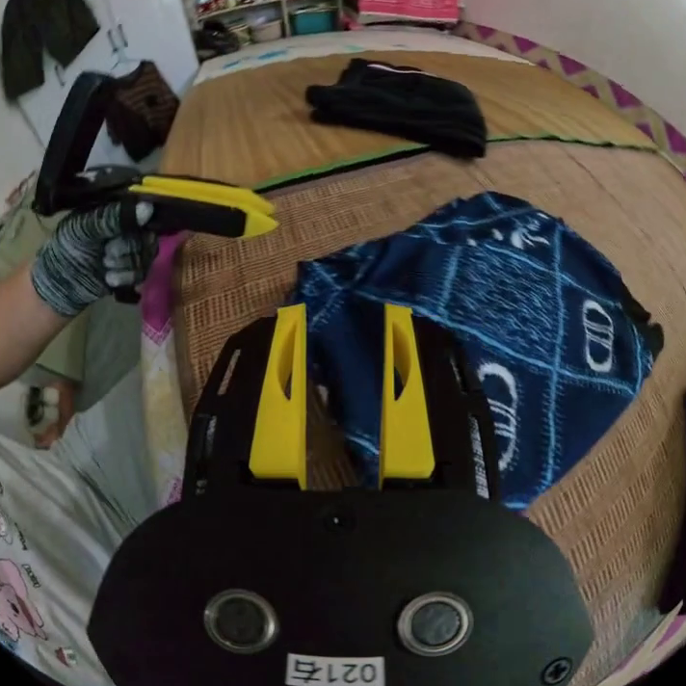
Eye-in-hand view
In this image, the depth of the folded blue patterned long sleeve at 509,302 is roughly 222 mm.
The spot at pixel 350,376 lies at a distance from the black bundled garment at 403,100 of about 459 mm.
Comparing the black bundled garment at 403,100 with the spot at pixel 519,243, the nearer to the camera is the spot at pixel 519,243.
